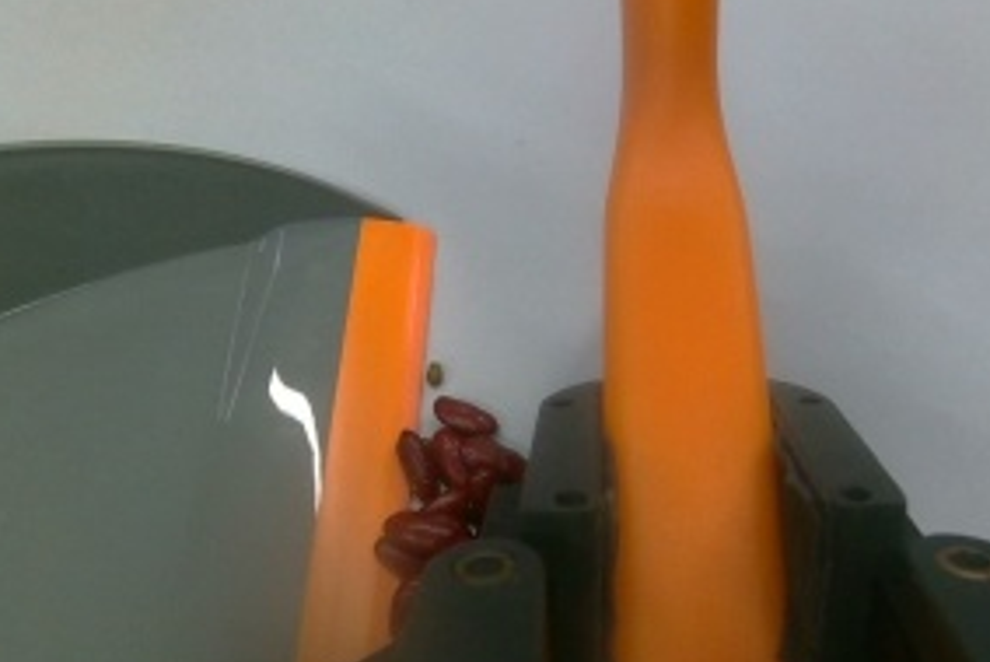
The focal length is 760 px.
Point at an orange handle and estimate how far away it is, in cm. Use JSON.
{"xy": [683, 331], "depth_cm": 10.5}
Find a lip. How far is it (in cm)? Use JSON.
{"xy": [369, 415], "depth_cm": 16.4}
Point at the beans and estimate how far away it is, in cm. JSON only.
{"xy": [449, 488], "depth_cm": 15.7}
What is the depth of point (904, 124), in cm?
20.6
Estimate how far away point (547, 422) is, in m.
0.101
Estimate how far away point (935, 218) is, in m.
0.194
